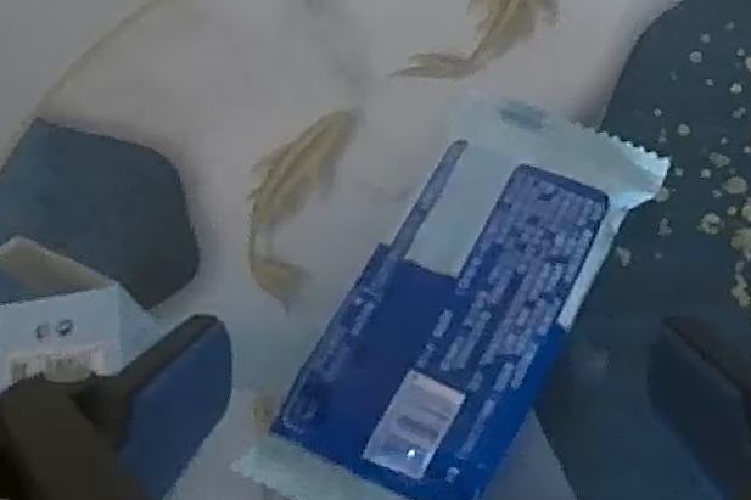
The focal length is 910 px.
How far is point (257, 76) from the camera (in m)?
0.23
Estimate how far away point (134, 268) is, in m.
0.21
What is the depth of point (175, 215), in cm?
21.2
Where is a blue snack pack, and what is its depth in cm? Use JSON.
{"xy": [394, 428], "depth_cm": 16.4}
